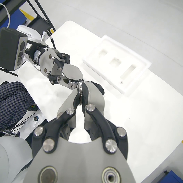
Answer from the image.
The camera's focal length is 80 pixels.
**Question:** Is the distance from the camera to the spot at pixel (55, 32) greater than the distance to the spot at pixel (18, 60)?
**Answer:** yes

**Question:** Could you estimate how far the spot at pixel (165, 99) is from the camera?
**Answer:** 419 mm

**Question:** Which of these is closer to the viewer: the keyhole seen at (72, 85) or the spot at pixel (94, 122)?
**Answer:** the spot at pixel (94, 122)

